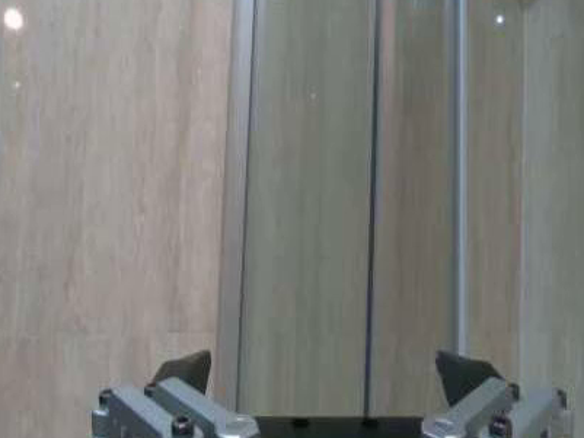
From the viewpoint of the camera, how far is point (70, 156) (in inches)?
29.51

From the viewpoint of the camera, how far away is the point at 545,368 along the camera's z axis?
1.159m

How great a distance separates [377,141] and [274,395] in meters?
0.353

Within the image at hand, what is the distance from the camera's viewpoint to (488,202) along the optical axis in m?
1.221

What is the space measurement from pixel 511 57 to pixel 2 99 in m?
1.204

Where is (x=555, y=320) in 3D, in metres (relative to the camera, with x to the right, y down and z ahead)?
(0.659, 0.190, 1.167)

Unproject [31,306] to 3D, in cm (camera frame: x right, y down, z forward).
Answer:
(-39.4, 9.8, 72.1)

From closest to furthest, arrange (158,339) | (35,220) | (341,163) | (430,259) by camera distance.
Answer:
(430,259)
(341,163)
(35,220)
(158,339)

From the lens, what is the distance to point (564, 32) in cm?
120.6

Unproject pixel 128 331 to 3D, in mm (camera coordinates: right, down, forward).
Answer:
(-269, 138, 786)

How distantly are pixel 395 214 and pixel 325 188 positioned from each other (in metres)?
0.135

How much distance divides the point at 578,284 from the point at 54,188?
1140 mm

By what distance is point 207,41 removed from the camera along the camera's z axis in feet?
2.823

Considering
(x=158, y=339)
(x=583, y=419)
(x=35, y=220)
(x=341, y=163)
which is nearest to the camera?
(x=341, y=163)

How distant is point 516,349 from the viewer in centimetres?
124.7

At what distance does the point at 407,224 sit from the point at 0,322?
1.957ft

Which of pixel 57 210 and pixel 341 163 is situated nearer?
pixel 341 163

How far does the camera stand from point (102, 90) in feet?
2.537

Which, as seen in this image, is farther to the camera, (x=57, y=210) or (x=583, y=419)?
(x=583, y=419)

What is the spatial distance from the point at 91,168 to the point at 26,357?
23.5 cm

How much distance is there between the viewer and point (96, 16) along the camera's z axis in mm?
772

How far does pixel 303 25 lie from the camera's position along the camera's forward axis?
0.738 m

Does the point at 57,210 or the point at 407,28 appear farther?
the point at 57,210
